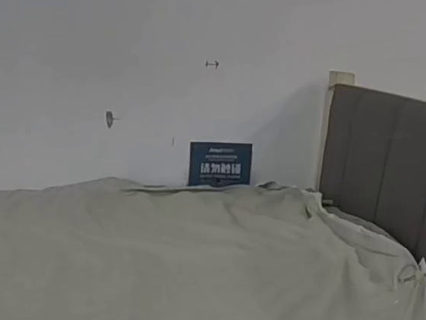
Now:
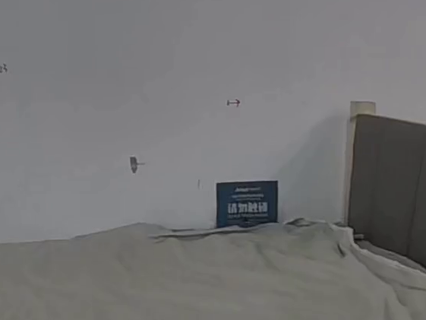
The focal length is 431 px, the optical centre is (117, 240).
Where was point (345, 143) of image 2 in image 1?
[322, 111]
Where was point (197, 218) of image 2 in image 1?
[170, 175]
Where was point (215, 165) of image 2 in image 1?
[190, 125]
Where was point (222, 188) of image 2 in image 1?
[196, 147]
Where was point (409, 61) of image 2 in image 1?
[392, 38]
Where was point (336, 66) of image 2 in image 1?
[317, 36]
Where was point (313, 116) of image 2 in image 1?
[291, 84]
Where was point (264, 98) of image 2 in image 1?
[243, 62]
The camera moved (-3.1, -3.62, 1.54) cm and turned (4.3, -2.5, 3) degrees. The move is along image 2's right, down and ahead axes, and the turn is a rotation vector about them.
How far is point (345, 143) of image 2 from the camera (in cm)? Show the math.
Match in image 1: (322, 111)
Lens distortion: too large to triangulate
Depth by eye ≈ 109.5 cm
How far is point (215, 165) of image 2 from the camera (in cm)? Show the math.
Match in image 1: (190, 125)
Lens distortion: too large to triangulate
Depth by eye ≈ 113.3 cm
